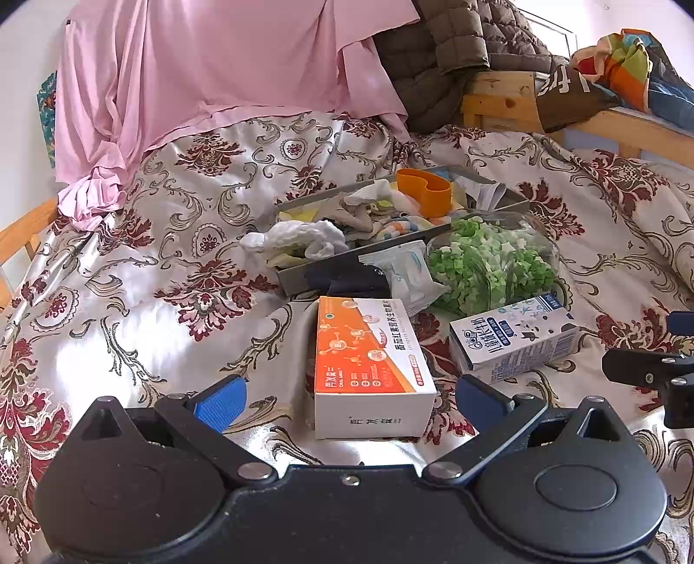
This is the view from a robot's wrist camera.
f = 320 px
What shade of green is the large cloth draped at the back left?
It's pink, not green.
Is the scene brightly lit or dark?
Brightly lit
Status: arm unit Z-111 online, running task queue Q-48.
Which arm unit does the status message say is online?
The arm unit reported online is Z-111.
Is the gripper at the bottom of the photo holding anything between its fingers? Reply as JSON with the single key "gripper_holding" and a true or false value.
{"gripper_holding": false}
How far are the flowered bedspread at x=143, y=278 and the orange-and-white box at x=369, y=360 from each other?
roughly 339 mm
